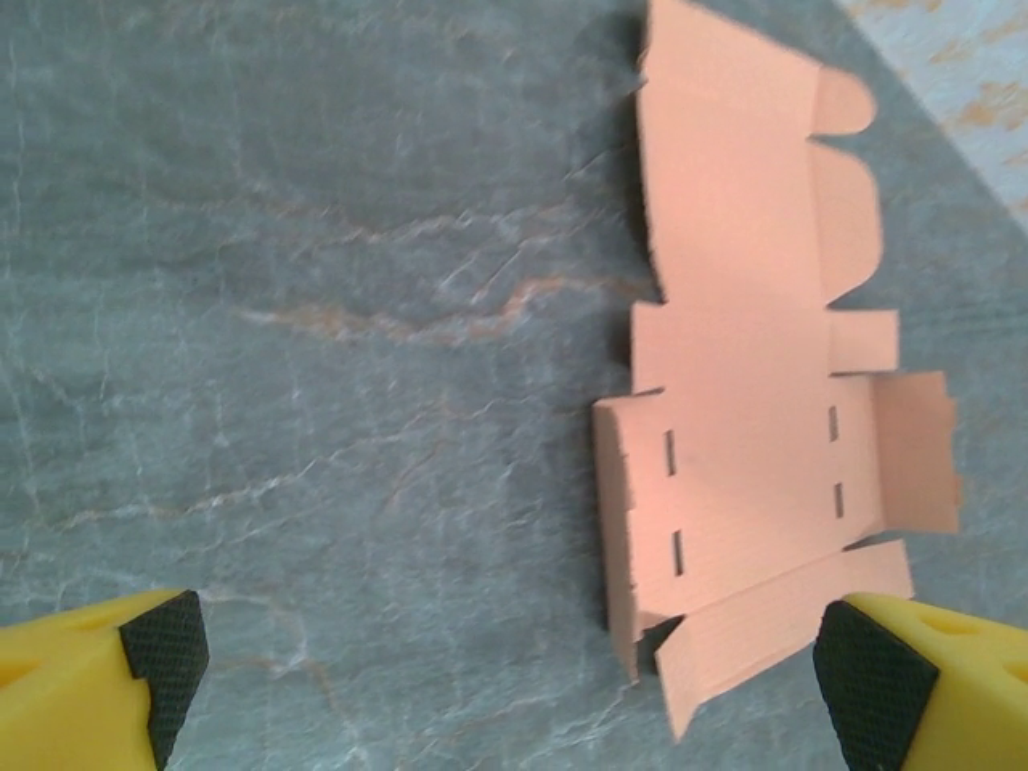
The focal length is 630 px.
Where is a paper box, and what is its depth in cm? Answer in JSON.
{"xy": [765, 445], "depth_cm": 32.9}
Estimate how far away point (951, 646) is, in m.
0.071
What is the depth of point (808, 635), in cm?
33.8
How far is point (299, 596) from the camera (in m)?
0.188
